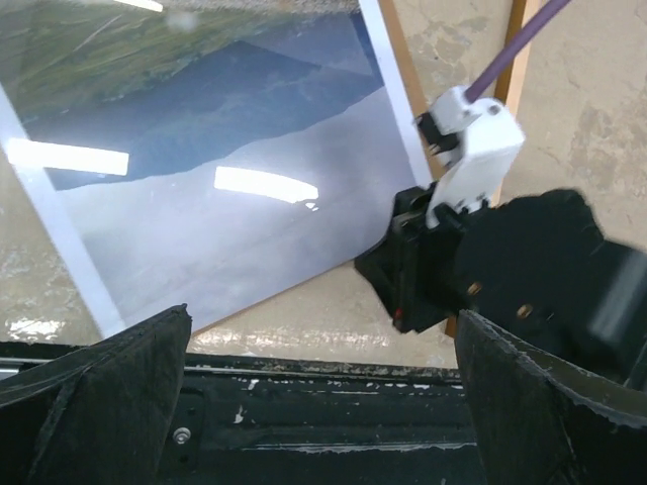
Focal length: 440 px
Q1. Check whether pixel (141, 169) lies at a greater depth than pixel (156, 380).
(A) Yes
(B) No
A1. (A) Yes

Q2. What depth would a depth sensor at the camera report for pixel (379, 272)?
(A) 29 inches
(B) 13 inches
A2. (B) 13 inches

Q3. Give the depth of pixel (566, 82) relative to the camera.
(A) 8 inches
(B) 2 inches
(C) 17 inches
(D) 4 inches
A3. (C) 17 inches

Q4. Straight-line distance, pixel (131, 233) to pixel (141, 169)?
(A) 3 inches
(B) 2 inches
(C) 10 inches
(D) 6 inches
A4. (B) 2 inches

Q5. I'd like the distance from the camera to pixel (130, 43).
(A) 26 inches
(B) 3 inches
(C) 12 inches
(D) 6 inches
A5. (C) 12 inches

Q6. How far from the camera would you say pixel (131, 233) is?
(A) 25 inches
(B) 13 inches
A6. (B) 13 inches

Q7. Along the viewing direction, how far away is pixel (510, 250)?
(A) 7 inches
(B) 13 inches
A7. (A) 7 inches

